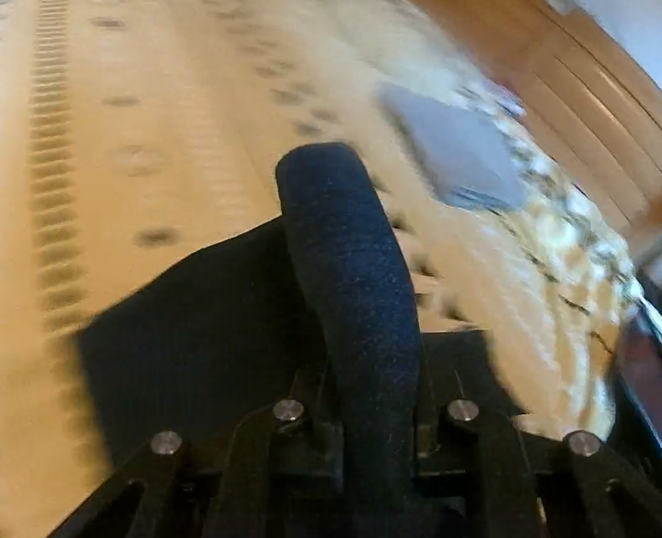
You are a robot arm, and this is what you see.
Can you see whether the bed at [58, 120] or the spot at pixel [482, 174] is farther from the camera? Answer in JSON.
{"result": "spot at pixel [482, 174]"}
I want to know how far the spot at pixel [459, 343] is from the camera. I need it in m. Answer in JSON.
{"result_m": 0.424}
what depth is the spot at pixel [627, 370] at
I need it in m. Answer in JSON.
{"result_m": 0.495}
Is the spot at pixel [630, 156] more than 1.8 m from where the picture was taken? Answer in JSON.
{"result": false}
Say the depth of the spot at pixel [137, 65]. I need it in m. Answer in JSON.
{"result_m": 0.451}
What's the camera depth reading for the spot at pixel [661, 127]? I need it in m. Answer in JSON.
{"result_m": 0.823}
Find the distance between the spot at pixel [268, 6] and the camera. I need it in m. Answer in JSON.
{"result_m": 0.805}
